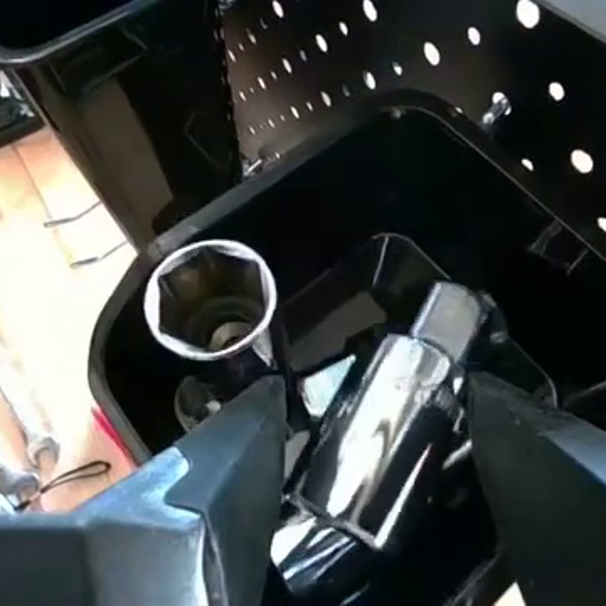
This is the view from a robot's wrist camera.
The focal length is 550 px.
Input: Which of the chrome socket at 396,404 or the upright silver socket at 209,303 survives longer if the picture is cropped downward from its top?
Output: The chrome socket
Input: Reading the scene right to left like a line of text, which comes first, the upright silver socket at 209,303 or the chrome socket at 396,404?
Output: The chrome socket
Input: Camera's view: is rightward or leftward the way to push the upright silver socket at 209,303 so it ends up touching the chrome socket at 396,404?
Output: Rightward
